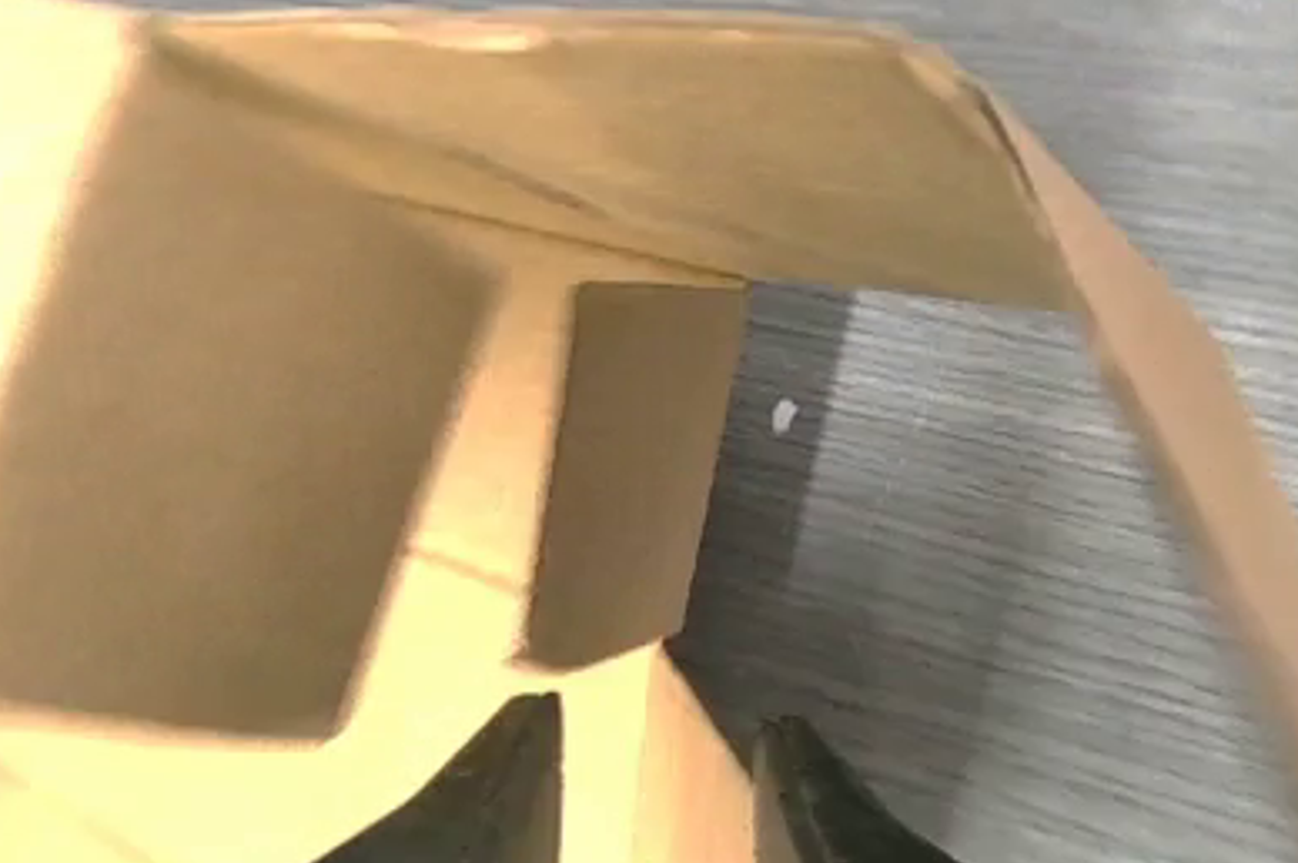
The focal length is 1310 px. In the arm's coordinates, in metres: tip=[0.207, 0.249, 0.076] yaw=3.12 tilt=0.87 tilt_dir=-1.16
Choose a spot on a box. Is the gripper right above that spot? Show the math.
Box: pixel (209, 403)
Where the gripper would land: (841, 653)
Error right in the picture ≈ -0.012 m
Error up in the picture ≈ 0.036 m
Picture right, in the arm's axes = (cos(yaw), sin(yaw)) = (cos(3.12), sin(3.12)) = (-1.000, 0.022)
Picture up, in the arm's axes = (-sin(yaw), cos(yaw)) = (-0.022, -1.000)
Move = error right × picture right + error up × picture up = -0.012 × (-1.000, 0.022) + 0.036 × (-0.022, -1.000) = (0.011, -0.036) m
New position = tip + move = (0.207, 0.249) + (0.011, -0.036) = (0.218, 0.213) m
Distance to move = √(0.011² + (-0.036)²) = 0.038 m
Lined up (within 0.02 m)? 0.038 ≥ 0.02, so no
